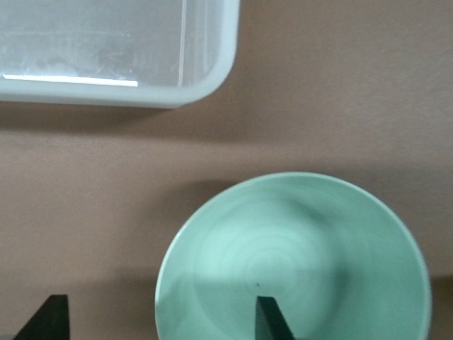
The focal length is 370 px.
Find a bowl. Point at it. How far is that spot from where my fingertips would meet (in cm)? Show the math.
Where the fingertips would meet: at (161, 323), depth ≈ 16.4 cm
Bowl: at (307, 255), depth ≈ 20.1 cm
Forward = object depth - fingertip depth = 20.1 - 16.4 = 3.7 cm
Right of the fingertips ≈ 7.7 cm
Down from the fingertips ≈ -2.3 cm
Total distance = √(forward² + right² + down²) = √(3.7² + 7.7² + (-2.3)²) = 8.8 cm
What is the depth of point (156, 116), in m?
0.195
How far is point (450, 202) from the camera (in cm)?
20.0
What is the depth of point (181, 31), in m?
0.193
